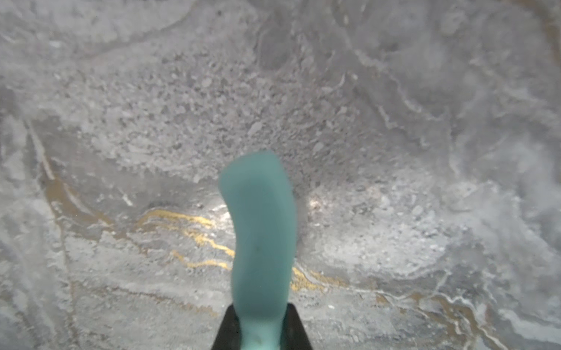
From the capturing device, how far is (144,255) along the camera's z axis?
107 millimetres

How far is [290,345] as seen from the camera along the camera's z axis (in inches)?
2.83

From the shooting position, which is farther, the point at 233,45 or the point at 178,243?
the point at 178,243

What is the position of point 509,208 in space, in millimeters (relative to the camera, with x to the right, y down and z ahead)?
(84, 12, 98)

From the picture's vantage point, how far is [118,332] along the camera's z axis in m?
0.131

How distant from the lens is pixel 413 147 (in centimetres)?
8.7

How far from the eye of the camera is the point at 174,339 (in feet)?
0.436

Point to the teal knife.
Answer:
(261, 228)

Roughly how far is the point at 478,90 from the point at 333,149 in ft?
0.148

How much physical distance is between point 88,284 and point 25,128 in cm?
7.3

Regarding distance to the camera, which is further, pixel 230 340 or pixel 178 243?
pixel 178 243

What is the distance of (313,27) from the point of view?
7.2 cm

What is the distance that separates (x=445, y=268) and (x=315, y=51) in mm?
99

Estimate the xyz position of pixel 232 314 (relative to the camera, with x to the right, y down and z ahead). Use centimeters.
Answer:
(-1.7, 4.5, 8.5)

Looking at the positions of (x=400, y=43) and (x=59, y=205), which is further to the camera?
(x=59, y=205)

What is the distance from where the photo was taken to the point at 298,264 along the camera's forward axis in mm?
109

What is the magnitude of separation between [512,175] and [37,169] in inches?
6.85

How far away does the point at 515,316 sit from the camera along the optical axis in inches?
4.82
